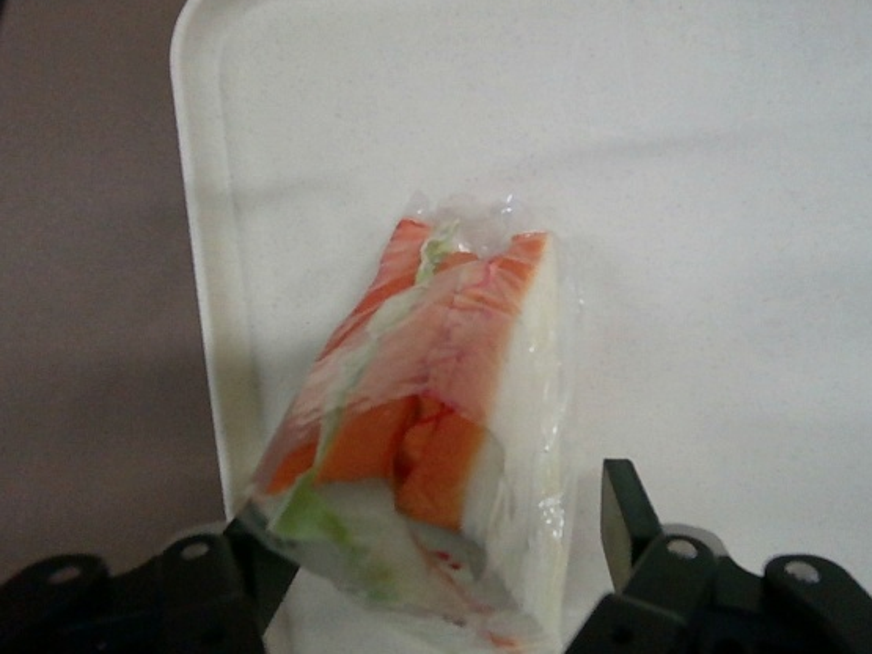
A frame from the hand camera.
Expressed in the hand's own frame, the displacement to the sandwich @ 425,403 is 0.4 cm to the left, 3.6 cm up and 3.7 cm back.
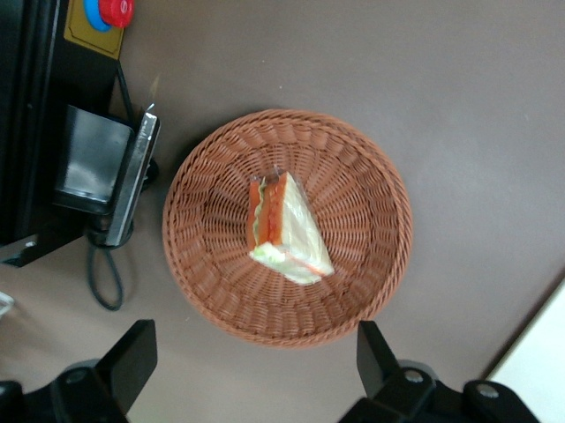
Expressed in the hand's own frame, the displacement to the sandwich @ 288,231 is 1.6 cm to the right, 0.8 cm up and 17.6 cm forward.
